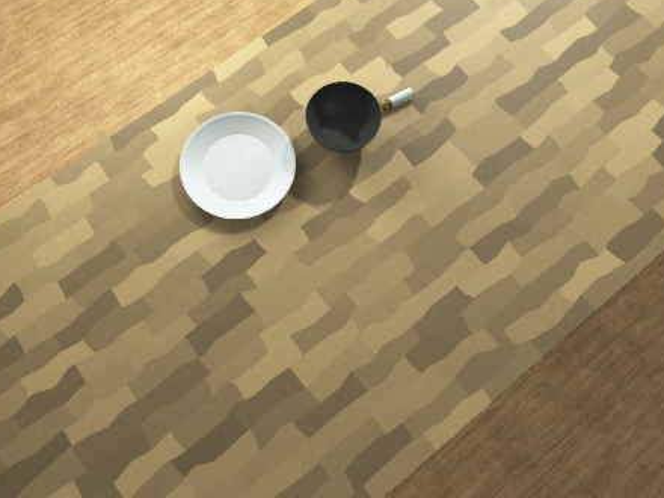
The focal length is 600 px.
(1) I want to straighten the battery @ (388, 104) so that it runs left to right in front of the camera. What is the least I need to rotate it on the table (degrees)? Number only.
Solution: 30
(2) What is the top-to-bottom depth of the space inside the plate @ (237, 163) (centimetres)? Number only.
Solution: 1.4
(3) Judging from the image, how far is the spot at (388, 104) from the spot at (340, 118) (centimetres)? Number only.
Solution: 8.9
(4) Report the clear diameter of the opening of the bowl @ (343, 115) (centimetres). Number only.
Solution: 12.7
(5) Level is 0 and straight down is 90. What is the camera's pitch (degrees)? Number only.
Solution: 75
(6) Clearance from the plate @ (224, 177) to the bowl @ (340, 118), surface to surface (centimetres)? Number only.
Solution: 4.1
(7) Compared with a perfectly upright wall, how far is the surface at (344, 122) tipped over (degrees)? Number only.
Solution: 90
